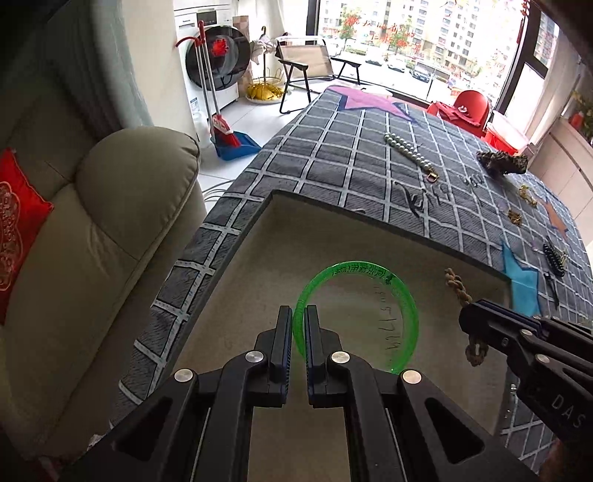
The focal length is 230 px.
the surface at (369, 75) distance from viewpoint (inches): 57.2
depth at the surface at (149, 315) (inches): 5.8
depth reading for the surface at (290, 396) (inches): 4.6
